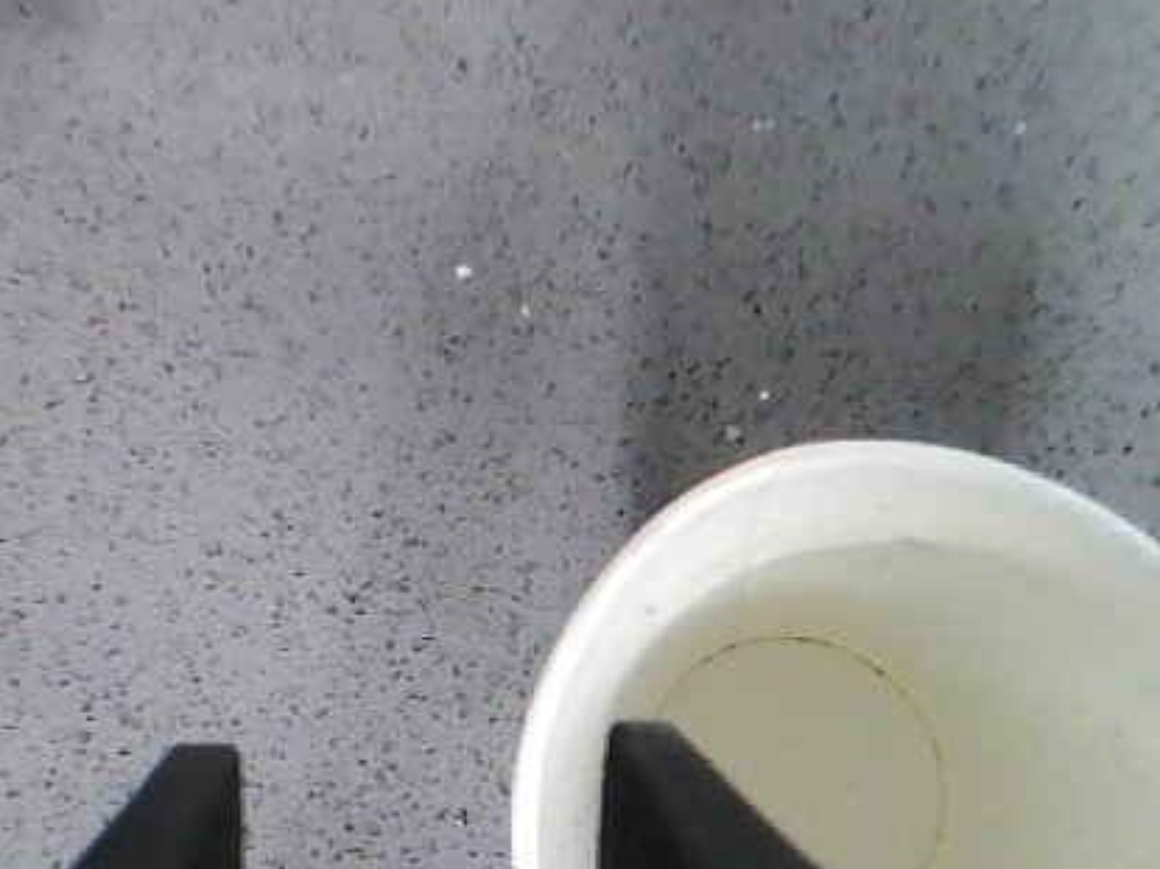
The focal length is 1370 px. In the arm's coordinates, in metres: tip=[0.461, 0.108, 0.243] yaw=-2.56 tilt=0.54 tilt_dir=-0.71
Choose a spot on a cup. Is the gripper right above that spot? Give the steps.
Cup: pixel (976, 691)
Going straight down, the gripper lands at: (539, 726)
Gap right in the image ≈ 0.076 m
Gap up in the image ≈ 0.010 m
Image right, in the arm's axes = (cos(yaw), sin(yaw)) = (cos(-2.56), sin(-2.56)) = (-0.836, -0.549)
Image up, in the arm's axes = (-sin(yaw), cos(yaw)) = (0.549, -0.836)
Move = gap right × image right + gap up × image up = 0.076 × (-0.836, -0.549) + 0.010 × (0.549, -0.836) = (-0.058, -0.050) m
Goal = tip + move = (0.461, 0.108) + (-0.058, -0.050) = (0.403, 0.058) m
Distance to move = √((-0.058)² + (-0.050)²) = 0.077 m
Lined up (within 0.02 m)? 0.077 ≥ 0.02, so no
